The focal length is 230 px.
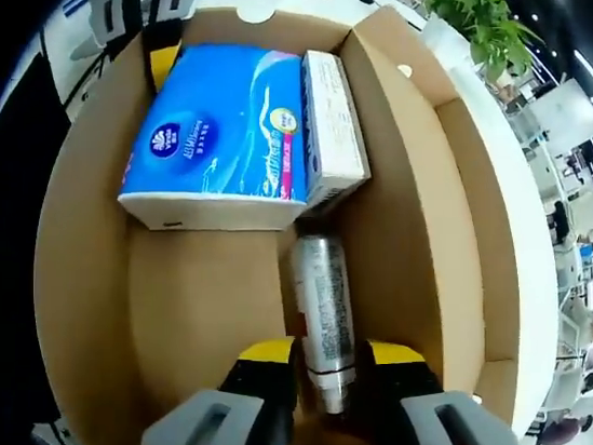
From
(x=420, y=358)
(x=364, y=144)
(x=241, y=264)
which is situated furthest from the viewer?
(x=241, y=264)

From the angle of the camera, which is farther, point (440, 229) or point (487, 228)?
point (487, 228)

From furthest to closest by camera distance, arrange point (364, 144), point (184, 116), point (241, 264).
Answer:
point (241, 264) > point (364, 144) > point (184, 116)

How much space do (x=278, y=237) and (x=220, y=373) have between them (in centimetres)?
10.1

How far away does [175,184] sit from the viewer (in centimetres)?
9.0

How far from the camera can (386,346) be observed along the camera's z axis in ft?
0.276

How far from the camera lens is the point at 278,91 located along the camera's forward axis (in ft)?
0.406

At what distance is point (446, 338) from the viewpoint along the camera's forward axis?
2.72 inches

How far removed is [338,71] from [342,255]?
0.128 meters

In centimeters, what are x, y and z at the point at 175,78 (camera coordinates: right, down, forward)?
(-7.9, -9.2, 10.9)

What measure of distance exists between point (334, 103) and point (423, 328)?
12.9cm

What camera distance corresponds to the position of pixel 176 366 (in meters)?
0.109

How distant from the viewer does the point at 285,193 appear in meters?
0.107

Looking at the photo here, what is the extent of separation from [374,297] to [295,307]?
57mm

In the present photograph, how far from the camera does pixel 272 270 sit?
14.8cm

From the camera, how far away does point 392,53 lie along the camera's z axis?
0.491 ft

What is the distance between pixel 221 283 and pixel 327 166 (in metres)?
0.095

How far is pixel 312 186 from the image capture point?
0.386 feet

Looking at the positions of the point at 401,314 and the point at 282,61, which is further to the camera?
the point at 282,61

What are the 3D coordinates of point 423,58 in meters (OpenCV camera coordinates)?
(0.113, -0.161, 0.150)

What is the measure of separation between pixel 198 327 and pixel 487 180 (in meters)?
0.277

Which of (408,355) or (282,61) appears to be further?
(282,61)

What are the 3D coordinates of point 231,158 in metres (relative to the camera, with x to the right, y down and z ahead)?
(-0.030, -0.030, 0.100)
